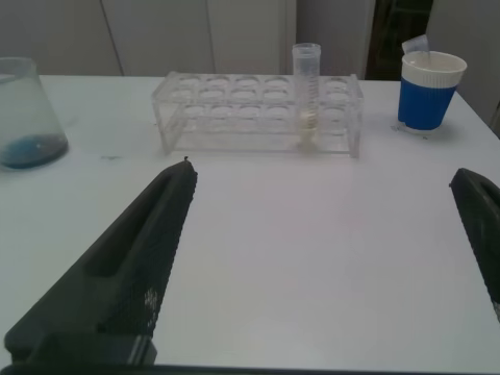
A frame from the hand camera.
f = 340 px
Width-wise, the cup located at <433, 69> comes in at 6 cm.
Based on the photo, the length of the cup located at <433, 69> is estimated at 10 cm.
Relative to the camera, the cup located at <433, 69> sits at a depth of 43 cm.
